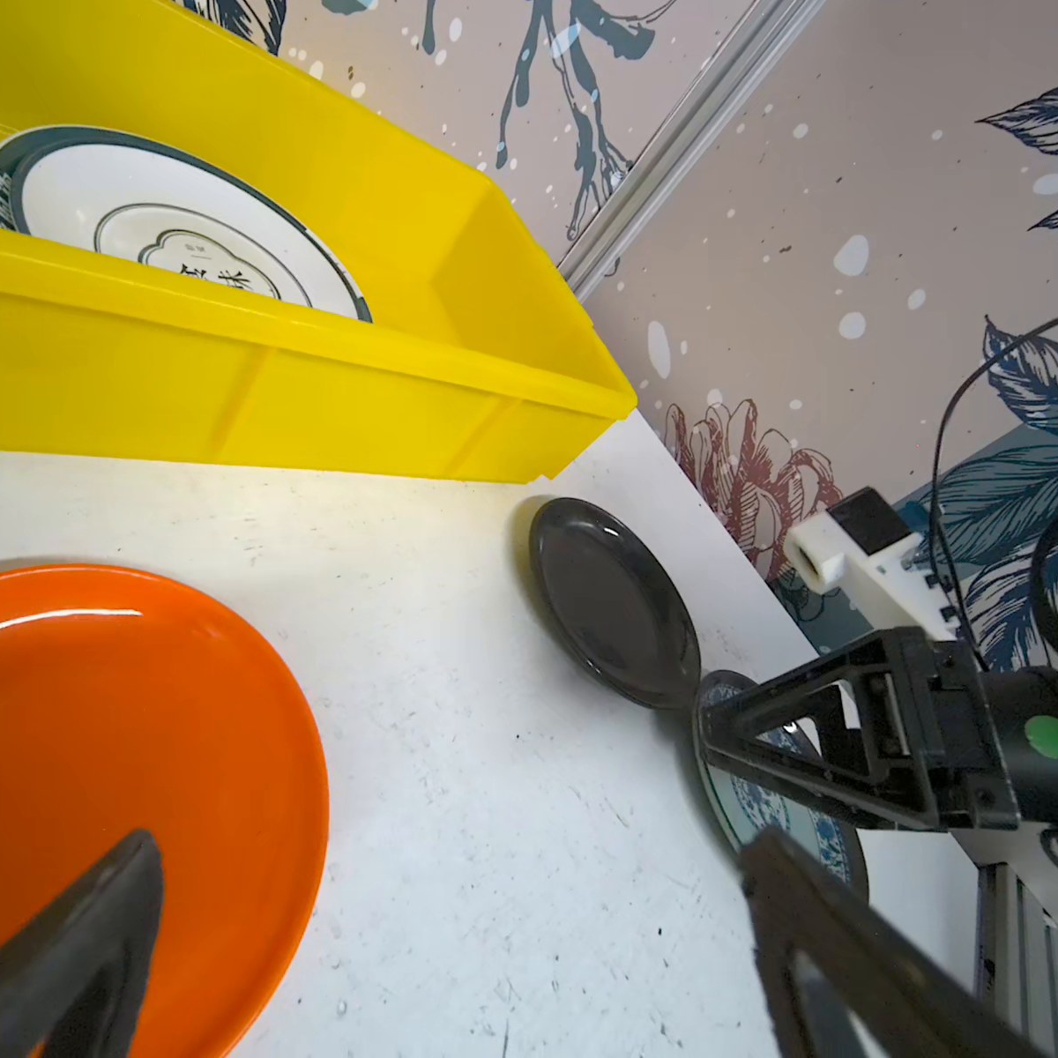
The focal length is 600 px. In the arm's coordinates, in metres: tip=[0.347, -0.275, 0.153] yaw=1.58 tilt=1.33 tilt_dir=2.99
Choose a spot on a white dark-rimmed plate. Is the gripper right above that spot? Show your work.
White dark-rimmed plate: at (110, 192)
Where the gripper would land: (199, 1001)
Gap right in the image ≈ -0.153 m
Gap up in the image ≈ 0.310 m
Image right, in the arm's axes = (cos(yaw), sin(yaw)) = (cos(1.58), sin(1.58)) = (-0.009, 1.000)
Image up, in the arm's axes = (-sin(yaw), cos(yaw)) = (-1.000, -0.009)
Move = gap right · image right + gap up · image up = -0.153 · (-0.009, 1.000) + 0.310 · (-1.000, -0.009) = (-0.309, -0.156) m
Target = tip + move = (0.347, -0.275) + (-0.309, -0.156) = (0.038, -0.431) m
Distance to move = √((-0.309)² + (-0.156)²) = 0.346 m
Lined up (within 0.02 m)? 0.346 ≥ 0.02, so no
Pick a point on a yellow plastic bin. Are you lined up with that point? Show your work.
Yellow plastic bin: at (98, 354)
Where the gripper would land: (199, 1001)
Gap right in the image ≈ -0.102 m
Gap up in the image ≈ 0.156 m
Image right, in the arm's axes = (cos(yaw), sin(yaw)) = (cos(1.58), sin(1.58)) = (-0.009, 1.000)
Image up, in the arm's axes = (-sin(yaw), cos(yaw)) = (-1.000, -0.009)
Move = gap right · image right + gap up · image up = -0.102 · (-0.009, 1.000) + 0.156 · (-1.000, -0.009) = (-0.155, -0.103) m
Target = tip + move = (0.347, -0.275) + (-0.155, -0.103) = (0.192, -0.378) m
Distance to move = √((-0.155)² + (-0.103)²) = 0.186 m
Lined up (within 0.02 m)? 0.186 ≥ 0.02, so no
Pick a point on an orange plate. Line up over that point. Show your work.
Orange plate: at (63, 707)
Where the gripper would land: (199, 1001)
Gap right in the image ≈ -0.065 m
Gap up in the image ≈ 0.067 m
Image right, in the arm's axes = (cos(yaw), sin(yaw)) = (cos(1.58), sin(1.58)) = (-0.009, 1.000)
Image up, in the arm's axes = (-sin(yaw), cos(yaw)) = (-1.000, -0.009)
Move = gap right · image right + gap up · image up = -0.065 · (-0.009, 1.000) + 0.067 · (-1.000, -0.009) = (-0.066, -0.066) m
Target = tip + move = (0.347, -0.275) + (-0.066, -0.066) = (0.281, -0.341) m
Distance to move = √((-0.066)² + (-0.066)²) = 0.093 m
Lined up before the move (within 0.02 m)? 0.093 ≥ 0.02, so no
